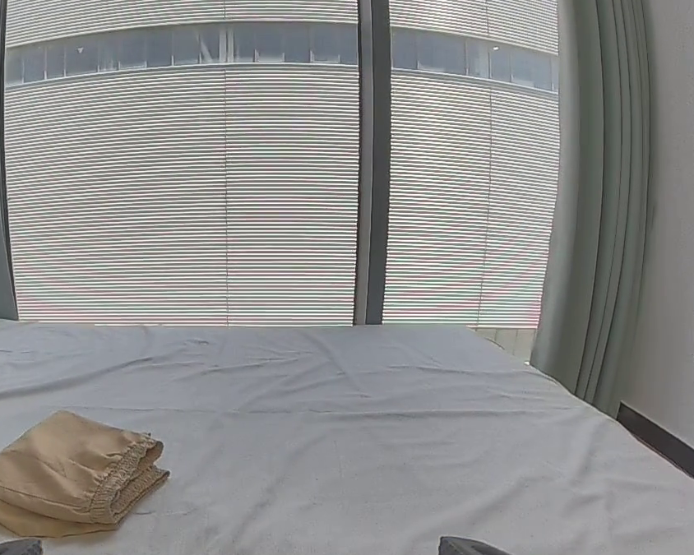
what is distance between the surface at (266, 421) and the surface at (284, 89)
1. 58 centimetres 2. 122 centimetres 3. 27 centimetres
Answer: 2
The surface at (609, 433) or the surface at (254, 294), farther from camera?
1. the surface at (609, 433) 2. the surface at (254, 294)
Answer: 2
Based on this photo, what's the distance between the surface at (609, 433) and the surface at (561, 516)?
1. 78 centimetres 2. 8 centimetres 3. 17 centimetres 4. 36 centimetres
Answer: 4
